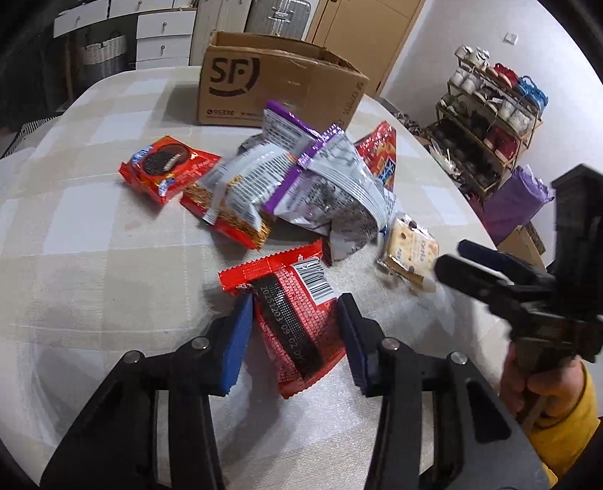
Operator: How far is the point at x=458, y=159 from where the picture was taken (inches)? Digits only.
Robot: 59.4
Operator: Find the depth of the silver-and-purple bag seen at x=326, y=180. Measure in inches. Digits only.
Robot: 5.9
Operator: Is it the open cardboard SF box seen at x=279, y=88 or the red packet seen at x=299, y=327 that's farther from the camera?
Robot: open cardboard SF box
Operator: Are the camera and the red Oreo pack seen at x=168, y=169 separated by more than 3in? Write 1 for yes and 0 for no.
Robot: 1
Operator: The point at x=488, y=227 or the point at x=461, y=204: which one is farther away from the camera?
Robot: point at x=488, y=227
